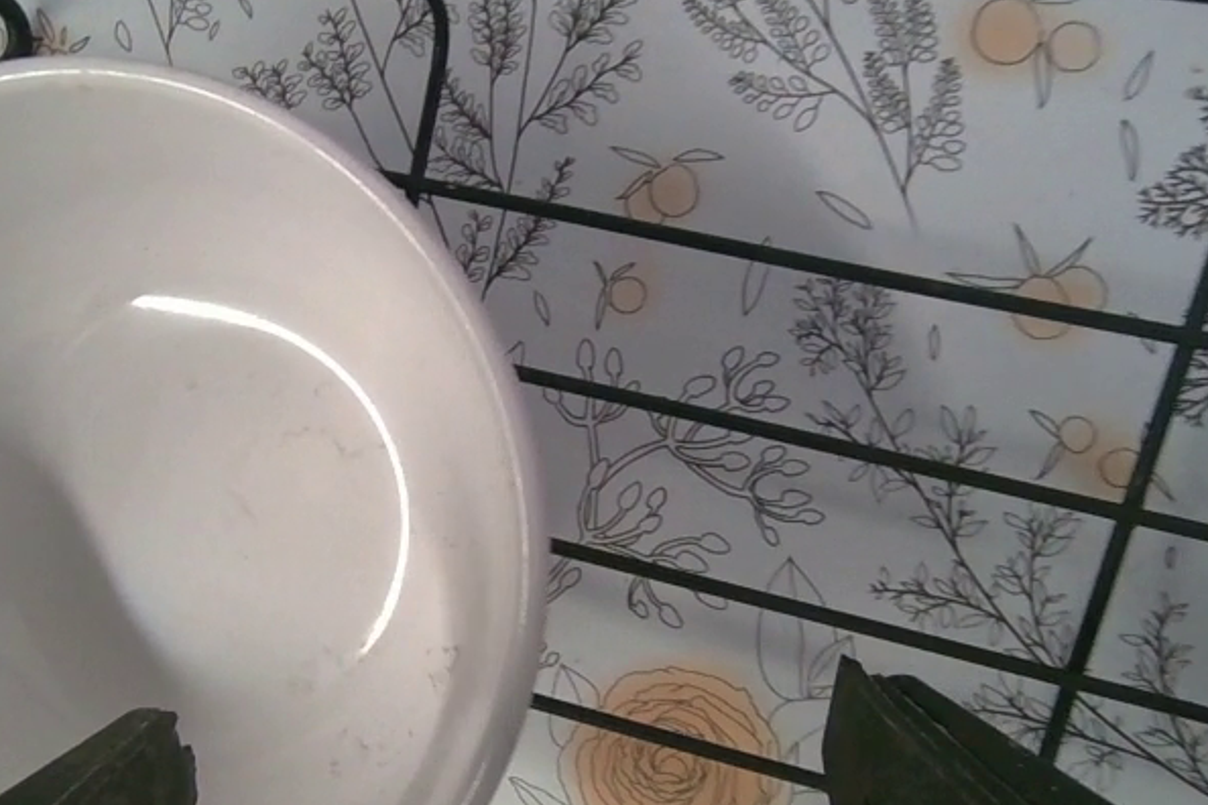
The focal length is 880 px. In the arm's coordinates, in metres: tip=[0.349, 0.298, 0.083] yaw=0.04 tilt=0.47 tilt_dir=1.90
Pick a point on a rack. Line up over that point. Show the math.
Rack: pixel (1125, 509)
Spot straight below the gripper: (503, 755)
Gap right in the image ≈ 0.096 m
Gap up in the image ≈ 0.022 m
Image right, in the arm's axes = (cos(yaw), sin(yaw)) = (cos(0.04), sin(0.04)) = (0.999, 0.040)
Image up, in the arm's axes = (-sin(yaw), cos(yaw)) = (-0.040, 0.999)
Move = gap right * image right + gap up * image up = 0.096 * (0.999, 0.040) + 0.022 * (-0.040, 0.999) = (0.095, 0.026) m
Goal = tip + move = (0.349, 0.298) + (0.095, 0.026) = (0.444, 0.324) m
Distance to move = sqrt(0.095^2 + 0.026^2) = 0.098 m
Already lined up (within 0.02 m)? 0.098 >= 0.02, so no
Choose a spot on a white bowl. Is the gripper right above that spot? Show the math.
White bowl: pixel (90, 448)
Spot straight below the gripper: (503, 755)
Gap right in the image ≈ -0.072 m
Gap up in the image ≈ 0.034 m
Image right, in the arm's axes = (cos(yaw), sin(yaw)) = (cos(0.04), sin(0.04)) = (0.999, 0.040)
Image up, in the arm's axes = (-sin(yaw), cos(yaw)) = (-0.040, 0.999)
Move = gap right * image right + gap up * image up = -0.072 * (0.999, 0.040) + 0.034 * (-0.040, 0.999) = (-0.073, 0.031) m
Goal = tip + move = (0.349, 0.298) + (-0.073, 0.031) = (0.276, 0.329) m
Distance to move = sqrt((-0.073)^2 + 0.031^2) = 0.079 m
Lined up (within 0.02 m)? 0.079 >= 0.02, so no
